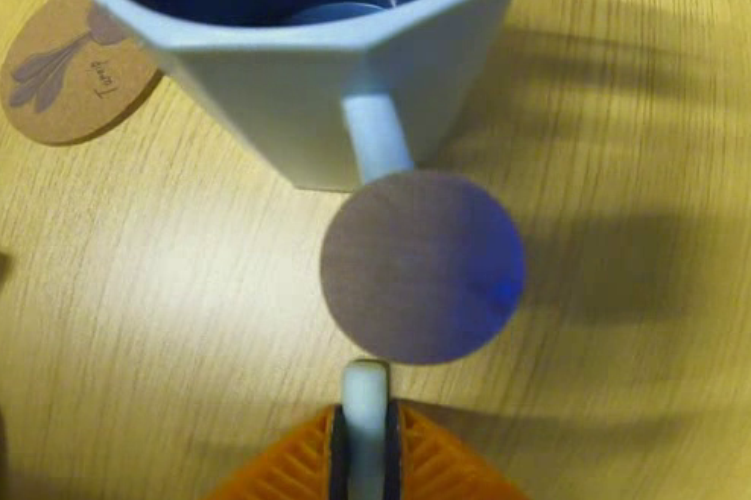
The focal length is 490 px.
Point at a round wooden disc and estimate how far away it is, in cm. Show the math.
Location: (424, 266)
Edges: (320, 268), (526, 268)
Span in pixels = 526 − 320 = 206 px
Real span ≈ 1.7 cm
Depth = focal length × real span ÷ span in pixels = 490 × 1.7 ÷ 206 = 4.0 cm
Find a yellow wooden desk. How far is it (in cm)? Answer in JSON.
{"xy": [730, 259], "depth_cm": 12.2}
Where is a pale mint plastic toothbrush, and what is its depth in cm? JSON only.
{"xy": [362, 395], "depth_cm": 11.8}
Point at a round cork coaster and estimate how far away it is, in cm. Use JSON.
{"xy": [76, 69], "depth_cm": 14.6}
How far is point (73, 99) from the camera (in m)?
0.143
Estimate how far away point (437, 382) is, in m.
0.122
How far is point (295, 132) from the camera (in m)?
0.075
